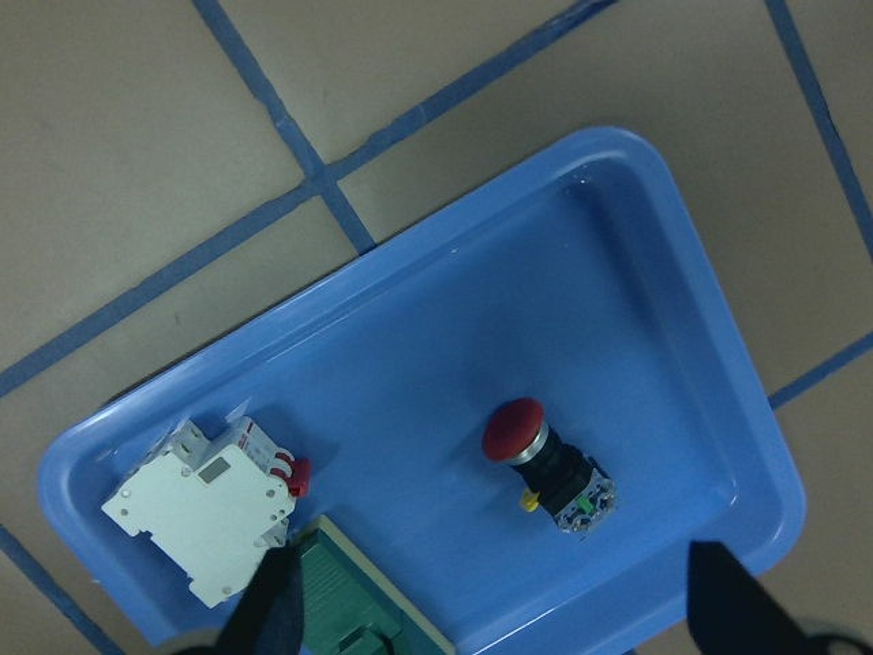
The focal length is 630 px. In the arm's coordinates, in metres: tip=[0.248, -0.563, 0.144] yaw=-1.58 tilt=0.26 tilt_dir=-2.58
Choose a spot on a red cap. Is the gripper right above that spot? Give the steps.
Red cap: at (513, 426)
Where the gripper would land: (421, 353)
Error right in the image ≈ 0.041 m
Error up in the image ≈ -0.034 m
Image right, in the arm's axes = (cos(yaw), sin(yaw)) = (cos(-1.58), sin(-1.58)) = (-0.009, -1.000)
Image up, in the arm's axes = (-sin(yaw), cos(yaw)) = (1.000, -0.009)
Move = error right · image right + error up · image up = 0.041 · (-0.009, -1.000) + (-0.034) · (1.000, -0.009) = (-0.034, -0.041) m
New position = tip + move = (0.248, -0.563) + (-0.034, -0.041) = (0.214, -0.604) m
Distance to move = √((-0.034)² + (-0.041)²) = 0.053 m
Lined up (within 0.02 m)? 0.053 ≥ 0.02, so no
